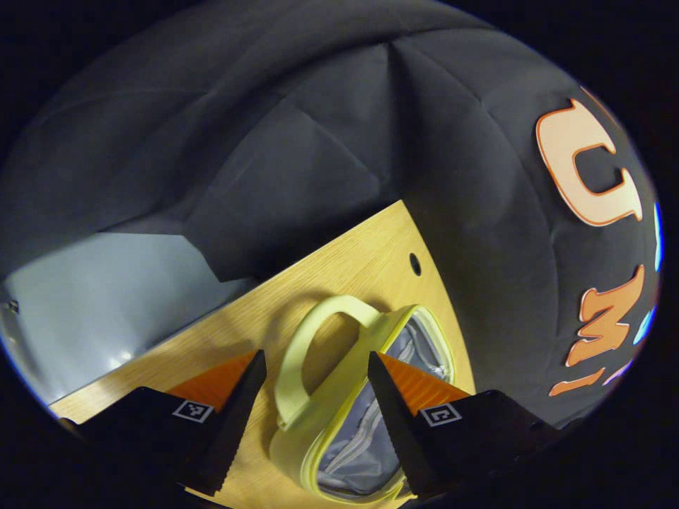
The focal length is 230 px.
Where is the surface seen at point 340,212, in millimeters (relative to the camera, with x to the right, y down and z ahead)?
(5, -161, 749)

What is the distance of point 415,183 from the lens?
1.868 ft

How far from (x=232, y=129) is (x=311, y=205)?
387mm

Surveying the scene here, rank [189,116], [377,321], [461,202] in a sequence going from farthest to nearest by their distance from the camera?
[461,202]
[189,116]
[377,321]

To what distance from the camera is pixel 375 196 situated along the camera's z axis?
0.675 m

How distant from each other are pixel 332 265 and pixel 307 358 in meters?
0.128

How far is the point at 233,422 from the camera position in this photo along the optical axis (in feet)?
0.203

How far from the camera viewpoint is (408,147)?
1.719 feet

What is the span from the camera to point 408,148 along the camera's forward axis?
20.65 inches

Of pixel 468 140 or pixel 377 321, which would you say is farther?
pixel 468 140

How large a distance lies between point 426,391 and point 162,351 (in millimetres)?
155

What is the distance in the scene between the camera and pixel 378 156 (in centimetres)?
58.7

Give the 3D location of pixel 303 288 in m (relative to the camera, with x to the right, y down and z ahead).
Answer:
(-0.035, 0.037, 0.216)

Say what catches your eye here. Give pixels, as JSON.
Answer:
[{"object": "grey floor", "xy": [95, 296]}]

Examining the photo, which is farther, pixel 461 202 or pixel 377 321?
pixel 461 202

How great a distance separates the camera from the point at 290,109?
0.508m

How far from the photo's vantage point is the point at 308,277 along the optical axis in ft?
0.746

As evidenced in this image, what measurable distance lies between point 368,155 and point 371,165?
3.3 centimetres
